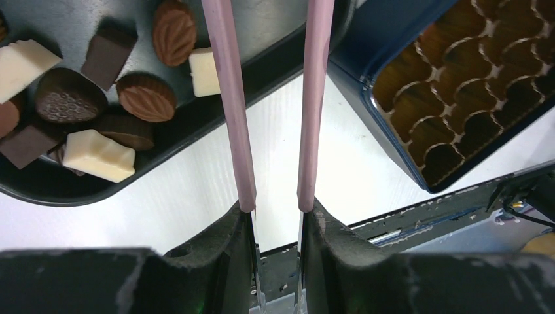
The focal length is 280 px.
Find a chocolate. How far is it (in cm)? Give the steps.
Position in the image: (70, 99)
Edge pixels: (71, 70), (71, 122)
Apparent size = 122 - 70 = 52 px
Actual size ≈ 2.9 cm
Distance from the camera = focal length × actual size / apparent size = 280 × 2.9 / 52 = 15.6 cm
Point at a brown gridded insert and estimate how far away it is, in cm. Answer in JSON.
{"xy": [467, 80], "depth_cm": 21.8}
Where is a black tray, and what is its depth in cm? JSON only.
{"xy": [60, 23], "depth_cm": 14.5}
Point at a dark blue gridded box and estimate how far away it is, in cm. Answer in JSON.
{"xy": [442, 70], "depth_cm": 19.0}
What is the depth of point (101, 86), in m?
0.145
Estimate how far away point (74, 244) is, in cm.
23.9
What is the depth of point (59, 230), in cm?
22.0
